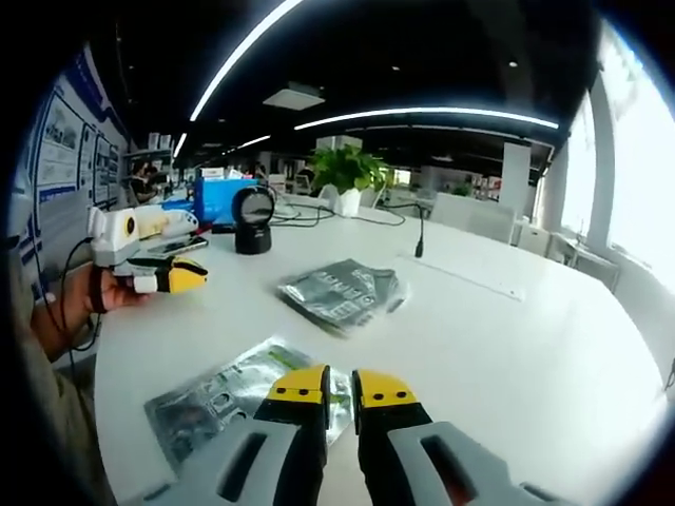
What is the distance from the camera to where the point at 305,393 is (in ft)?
0.253

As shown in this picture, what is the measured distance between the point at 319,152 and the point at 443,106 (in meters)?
3.567

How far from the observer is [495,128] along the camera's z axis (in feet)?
10.996

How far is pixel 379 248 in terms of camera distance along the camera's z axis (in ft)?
1.756

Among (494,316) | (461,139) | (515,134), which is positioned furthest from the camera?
(461,139)

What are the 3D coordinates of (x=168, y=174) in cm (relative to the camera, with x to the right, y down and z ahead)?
(-467.6, -221.4, 400.9)

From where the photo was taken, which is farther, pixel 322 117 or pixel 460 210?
pixel 322 117

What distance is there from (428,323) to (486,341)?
8.0cm

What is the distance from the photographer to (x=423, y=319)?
0.876ft

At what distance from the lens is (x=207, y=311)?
0.767 feet

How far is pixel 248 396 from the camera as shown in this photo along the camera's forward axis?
13.7cm

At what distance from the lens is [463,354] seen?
7.97 inches

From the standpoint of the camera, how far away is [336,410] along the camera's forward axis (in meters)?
0.141

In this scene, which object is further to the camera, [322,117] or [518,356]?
[322,117]

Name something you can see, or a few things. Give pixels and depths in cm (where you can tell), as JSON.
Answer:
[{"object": "white table", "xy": [506, 348], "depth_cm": 20.4}, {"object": "blue box", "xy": [216, 195], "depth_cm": 63.9}, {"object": "potted plant", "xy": [348, 169], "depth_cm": 84.6}, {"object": "single clear packet", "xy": [237, 395]}, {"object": "gooseneck microphone", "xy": [420, 244], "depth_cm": 48.7}, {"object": "stand", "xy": [253, 218], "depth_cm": 41.3}]

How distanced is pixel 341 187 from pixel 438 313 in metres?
0.728

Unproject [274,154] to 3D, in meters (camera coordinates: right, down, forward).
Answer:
(-2.017, -2.848, 5.290)

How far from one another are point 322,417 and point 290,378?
0.028 metres
